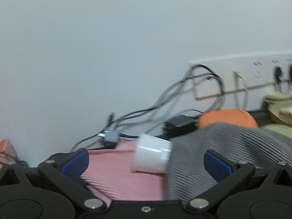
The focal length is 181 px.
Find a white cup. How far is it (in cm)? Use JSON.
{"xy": [152, 156], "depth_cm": 25.2}
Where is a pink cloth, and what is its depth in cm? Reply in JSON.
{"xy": [122, 178], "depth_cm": 25.2}
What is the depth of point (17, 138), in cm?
41.5
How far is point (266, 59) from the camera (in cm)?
43.7
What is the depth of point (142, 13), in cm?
38.5
